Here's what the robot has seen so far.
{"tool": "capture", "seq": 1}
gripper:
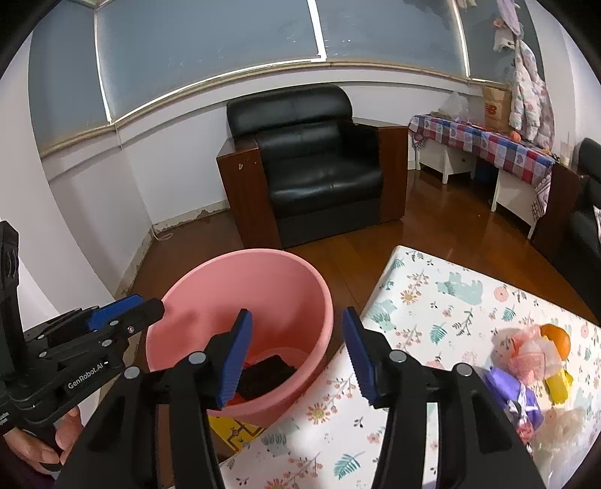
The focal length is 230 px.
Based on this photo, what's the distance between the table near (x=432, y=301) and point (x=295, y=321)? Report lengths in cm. ~20.4 centimeters.
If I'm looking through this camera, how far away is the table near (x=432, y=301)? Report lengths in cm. ~24.0 centimeters.
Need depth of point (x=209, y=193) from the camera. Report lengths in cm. ~161.8 centimeters.
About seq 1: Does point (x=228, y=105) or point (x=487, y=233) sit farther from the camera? Point (x=228, y=105).
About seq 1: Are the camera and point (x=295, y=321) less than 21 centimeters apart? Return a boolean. False
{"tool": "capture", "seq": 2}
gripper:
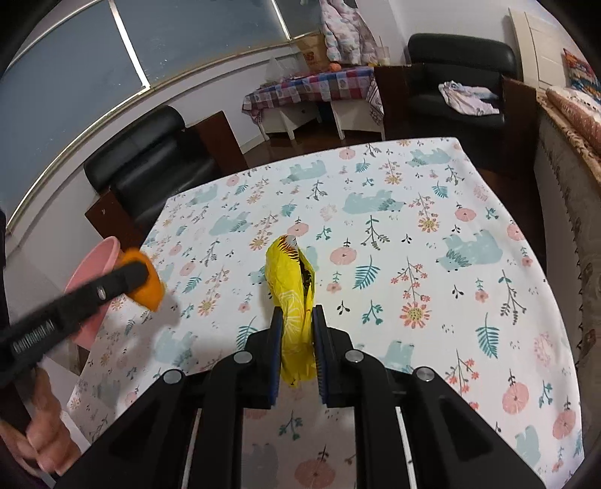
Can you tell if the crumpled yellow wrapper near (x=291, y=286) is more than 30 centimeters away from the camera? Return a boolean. False
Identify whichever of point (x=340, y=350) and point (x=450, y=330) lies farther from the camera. Point (x=450, y=330).
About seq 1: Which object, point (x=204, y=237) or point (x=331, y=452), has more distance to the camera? Point (x=204, y=237).
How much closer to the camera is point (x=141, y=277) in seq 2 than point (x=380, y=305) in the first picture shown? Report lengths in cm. 11.8 centimeters.
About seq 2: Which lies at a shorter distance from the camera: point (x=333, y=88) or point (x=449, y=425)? Point (x=449, y=425).
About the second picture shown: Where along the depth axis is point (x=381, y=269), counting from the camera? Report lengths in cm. ~17.3 centimeters.
